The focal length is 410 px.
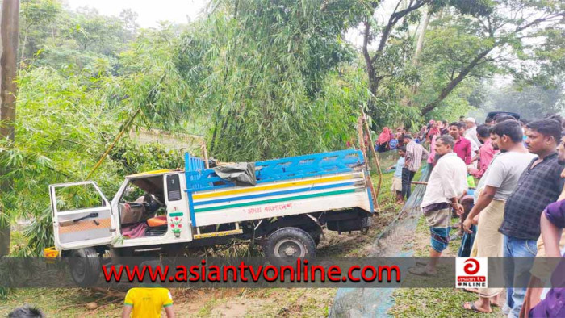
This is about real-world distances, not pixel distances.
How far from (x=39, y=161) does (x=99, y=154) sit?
3.42ft

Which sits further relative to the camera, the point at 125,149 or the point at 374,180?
the point at 374,180

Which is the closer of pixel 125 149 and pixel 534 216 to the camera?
pixel 534 216

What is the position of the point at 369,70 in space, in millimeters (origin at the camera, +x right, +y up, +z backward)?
(2886, 2939, -13633)

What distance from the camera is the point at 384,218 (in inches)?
318

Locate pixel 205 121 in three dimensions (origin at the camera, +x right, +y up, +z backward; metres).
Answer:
(-1.51, 0.74, -8.03)

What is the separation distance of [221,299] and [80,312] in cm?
205

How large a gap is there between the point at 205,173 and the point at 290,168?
1.26 metres

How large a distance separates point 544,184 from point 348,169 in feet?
10.8

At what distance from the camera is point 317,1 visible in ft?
24.9

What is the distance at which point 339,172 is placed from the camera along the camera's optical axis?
20.0 ft

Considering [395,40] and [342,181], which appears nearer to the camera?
[342,181]

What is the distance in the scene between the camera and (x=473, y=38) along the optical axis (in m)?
14.2

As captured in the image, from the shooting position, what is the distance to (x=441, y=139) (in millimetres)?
4336

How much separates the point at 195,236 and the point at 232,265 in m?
0.72

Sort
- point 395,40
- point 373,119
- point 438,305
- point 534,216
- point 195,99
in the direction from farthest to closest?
point 395,40 > point 373,119 > point 195,99 > point 438,305 > point 534,216

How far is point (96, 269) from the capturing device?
19.8ft

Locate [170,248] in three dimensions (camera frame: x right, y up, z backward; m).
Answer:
(-1.69, -1.35, -6.21)

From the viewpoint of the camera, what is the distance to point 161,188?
21.8ft

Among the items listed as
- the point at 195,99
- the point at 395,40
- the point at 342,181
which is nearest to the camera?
the point at 342,181

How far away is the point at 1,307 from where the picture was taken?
6297 millimetres

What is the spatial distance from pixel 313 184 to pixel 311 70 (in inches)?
115

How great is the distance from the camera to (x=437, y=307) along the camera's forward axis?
390 cm
